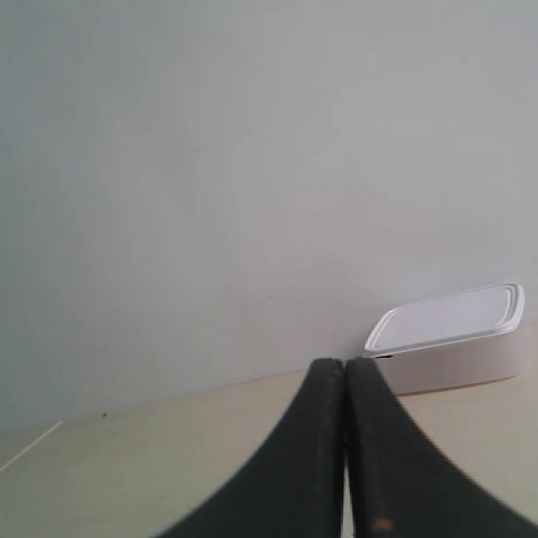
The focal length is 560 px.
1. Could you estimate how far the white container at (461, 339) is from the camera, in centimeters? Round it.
Around 64 centimeters.
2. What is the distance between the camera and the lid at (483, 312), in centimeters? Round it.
The camera is 67 centimeters from the lid at (483, 312).
